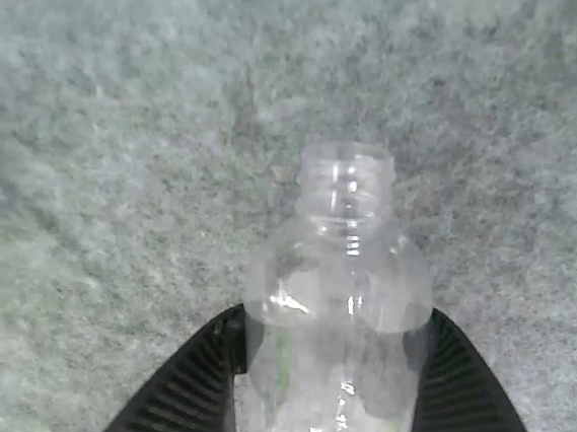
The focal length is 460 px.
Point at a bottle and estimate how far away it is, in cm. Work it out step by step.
Position in the image: (339, 286)
Opposite edges: (246, 314), (429, 314)
Apparent size = 429 − 246 = 183 px
True size ≈ 4.7 cm
Depth = focal length × true size / apparent size = 460 × 4.7 / 183 = 11.8 cm
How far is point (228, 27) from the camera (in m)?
0.099
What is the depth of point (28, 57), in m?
0.104
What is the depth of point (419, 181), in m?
0.112
